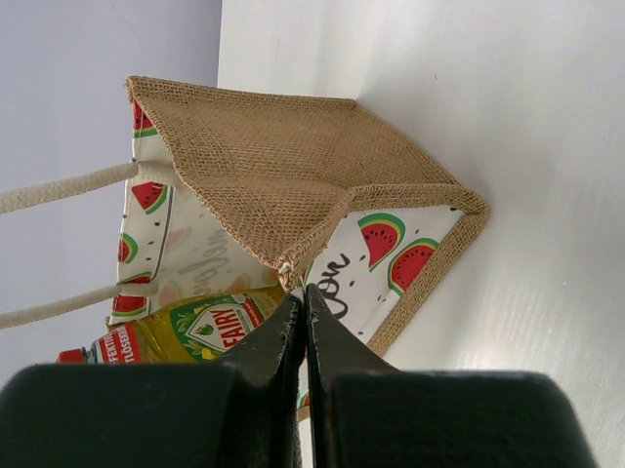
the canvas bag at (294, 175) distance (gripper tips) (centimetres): 6
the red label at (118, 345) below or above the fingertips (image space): below
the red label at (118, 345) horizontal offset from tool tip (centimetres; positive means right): -12
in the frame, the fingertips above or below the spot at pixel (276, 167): below
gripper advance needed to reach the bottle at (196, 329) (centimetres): 5
